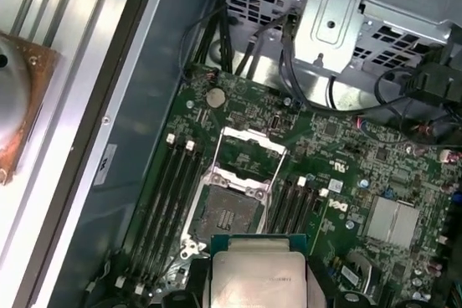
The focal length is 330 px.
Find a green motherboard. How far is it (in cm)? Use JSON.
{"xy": [368, 199], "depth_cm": 33.8}
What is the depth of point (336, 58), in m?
0.265
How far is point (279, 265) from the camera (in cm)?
15.0
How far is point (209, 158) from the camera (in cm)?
34.1
